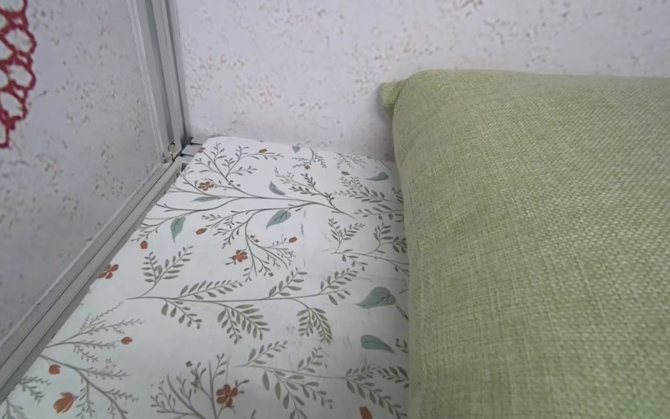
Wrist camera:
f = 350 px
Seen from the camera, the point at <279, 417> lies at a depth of 0.190 metres.
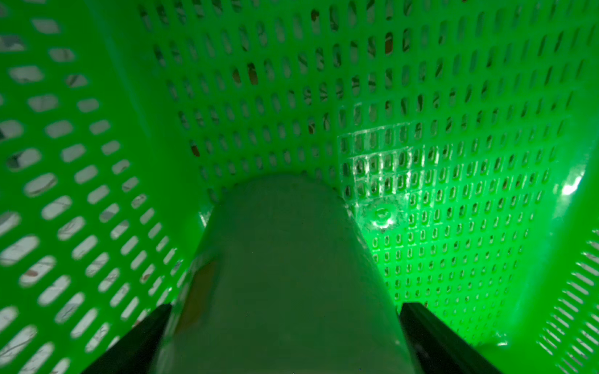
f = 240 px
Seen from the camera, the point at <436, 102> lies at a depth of 0.105 metres.
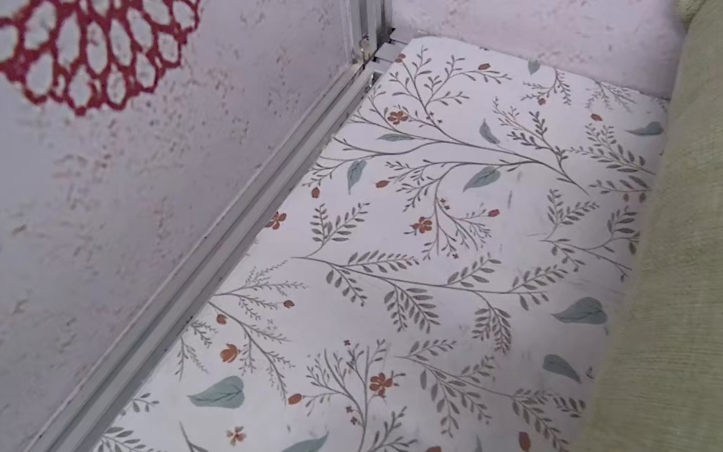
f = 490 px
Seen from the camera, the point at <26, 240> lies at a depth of 0.292 metres.
